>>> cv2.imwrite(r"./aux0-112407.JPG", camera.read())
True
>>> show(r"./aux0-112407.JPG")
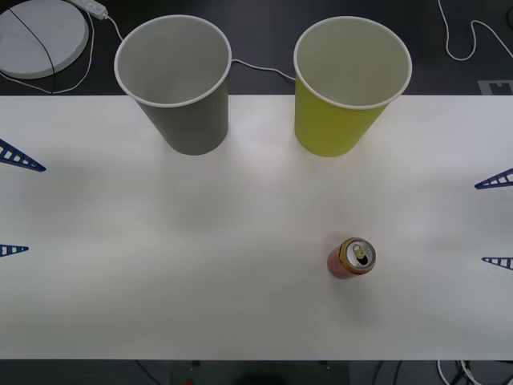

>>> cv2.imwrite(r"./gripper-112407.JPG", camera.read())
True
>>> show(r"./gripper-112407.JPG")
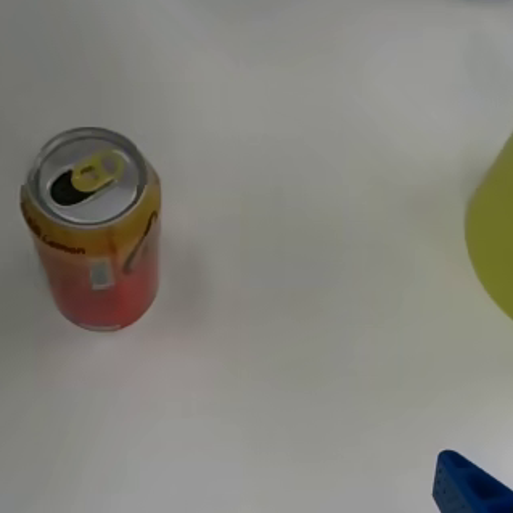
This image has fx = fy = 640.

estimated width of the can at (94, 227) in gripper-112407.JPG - 0.06 m
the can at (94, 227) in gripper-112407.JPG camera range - 0.28 m
